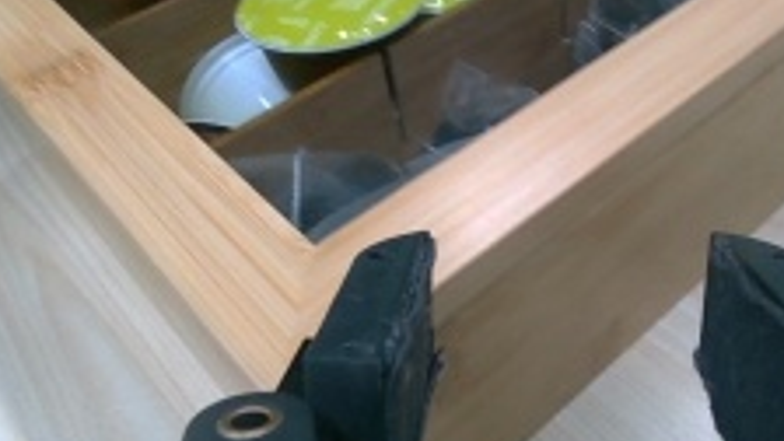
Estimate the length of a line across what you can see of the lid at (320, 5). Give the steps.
Physical size ≈ 5.1 cm
Edges: (239, 5), (418, 5)
Size in the image = 418 - 239 = 179 px
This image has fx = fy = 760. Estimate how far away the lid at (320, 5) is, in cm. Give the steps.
Distance = focal length × physical size / size in the image = 760 × 5.1 / 179 = 21.7 cm
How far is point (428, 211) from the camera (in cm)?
14.7
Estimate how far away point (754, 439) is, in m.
0.09
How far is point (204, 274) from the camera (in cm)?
13.9
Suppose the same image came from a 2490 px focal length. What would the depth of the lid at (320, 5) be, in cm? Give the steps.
Distance = focal length × physical size / size in the image = 2490 × 5.1 / 179 = 70.9 cm
